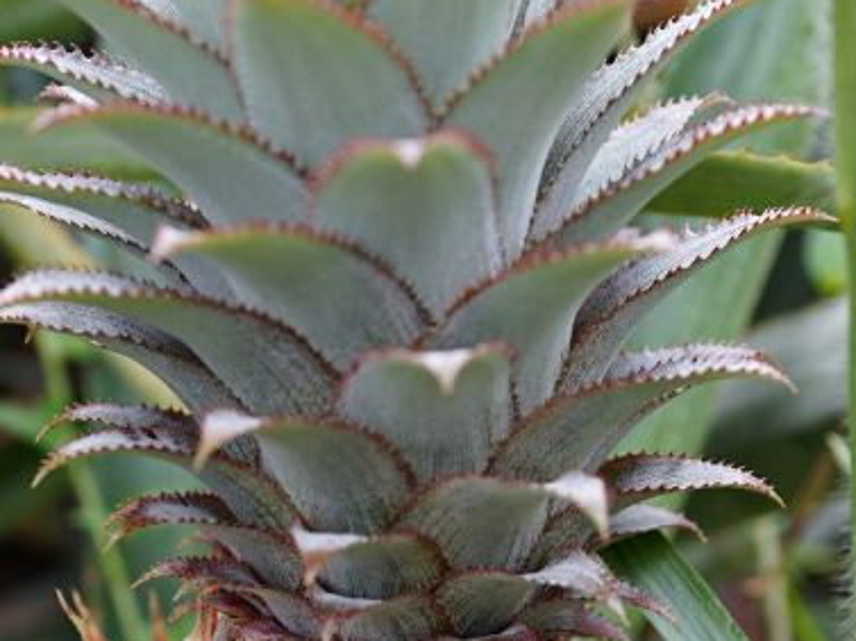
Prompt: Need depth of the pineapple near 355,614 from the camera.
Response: 14.8 in

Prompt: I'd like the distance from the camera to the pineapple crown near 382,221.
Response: 14.2 in

